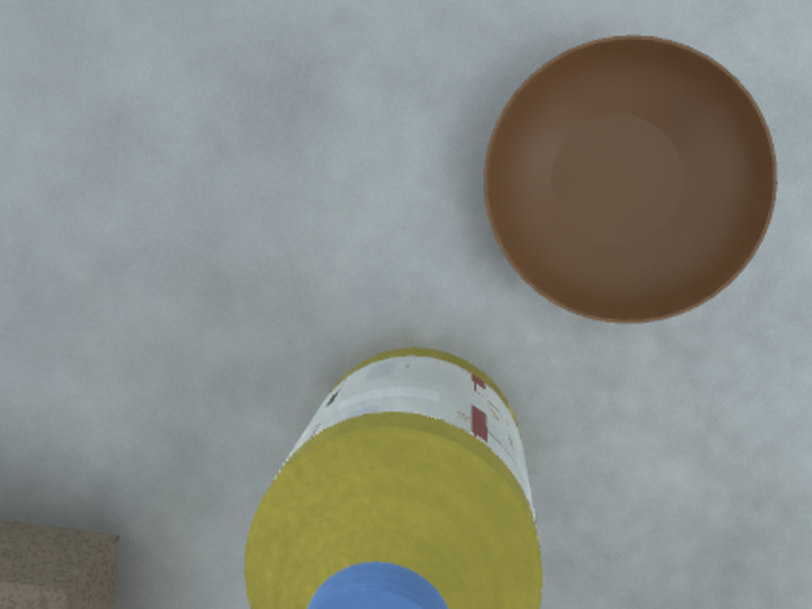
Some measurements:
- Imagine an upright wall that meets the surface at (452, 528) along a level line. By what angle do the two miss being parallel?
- About 36 deg
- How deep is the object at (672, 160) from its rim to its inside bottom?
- About 2.4 centimetres
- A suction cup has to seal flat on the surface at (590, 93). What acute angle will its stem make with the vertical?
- About 31 deg
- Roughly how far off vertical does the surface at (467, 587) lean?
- About 36 deg
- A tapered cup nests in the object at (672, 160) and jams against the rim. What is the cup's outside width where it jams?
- About 8.0 centimetres
